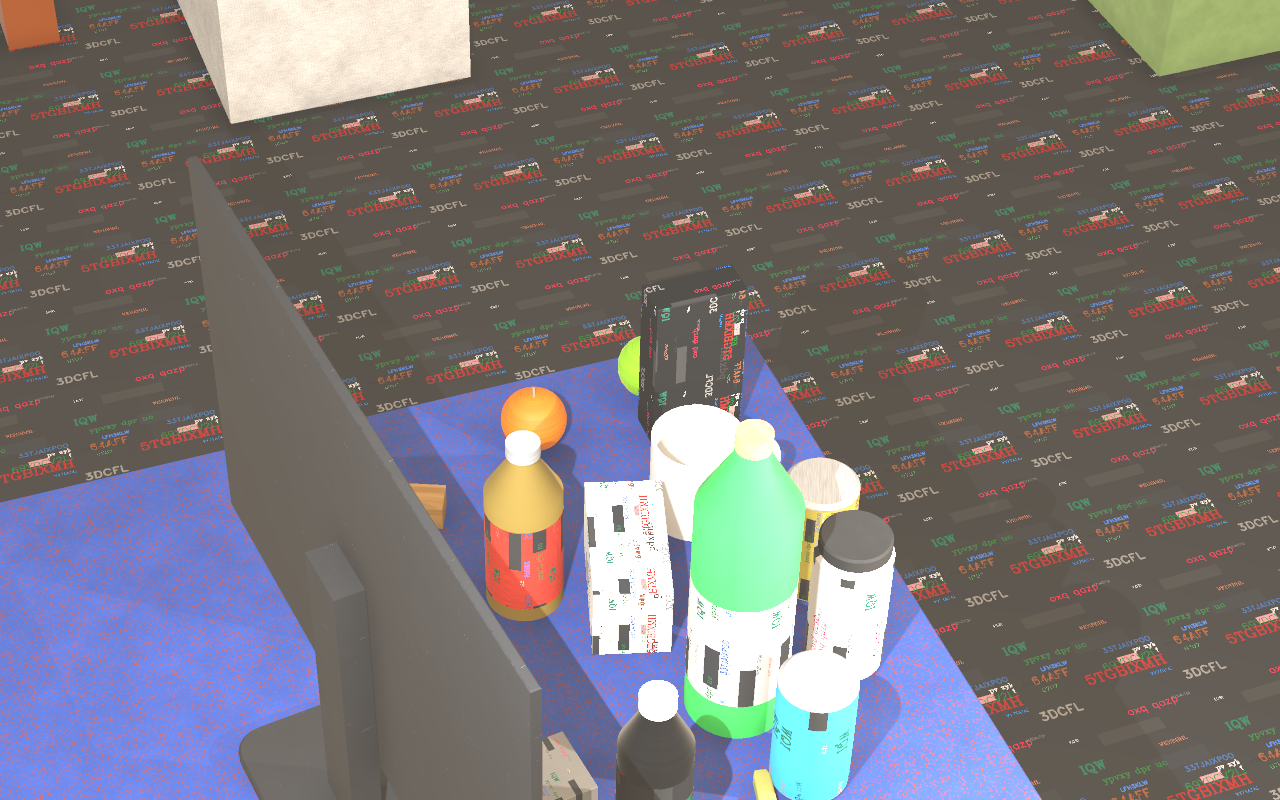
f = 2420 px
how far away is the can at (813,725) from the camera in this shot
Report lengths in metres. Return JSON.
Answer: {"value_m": 1.91}
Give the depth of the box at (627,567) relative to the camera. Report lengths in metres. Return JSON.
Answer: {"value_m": 2.07}
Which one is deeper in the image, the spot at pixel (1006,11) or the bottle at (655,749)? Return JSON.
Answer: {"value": "spot at pixel (1006,11)"}
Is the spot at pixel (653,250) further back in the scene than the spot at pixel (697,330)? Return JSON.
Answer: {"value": true}
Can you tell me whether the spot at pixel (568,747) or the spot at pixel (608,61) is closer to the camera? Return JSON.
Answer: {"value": "spot at pixel (568,747)"}
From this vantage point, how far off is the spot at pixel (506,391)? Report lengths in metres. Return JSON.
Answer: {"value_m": 2.35}
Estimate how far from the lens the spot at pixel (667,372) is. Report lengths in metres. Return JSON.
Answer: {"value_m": 2.24}
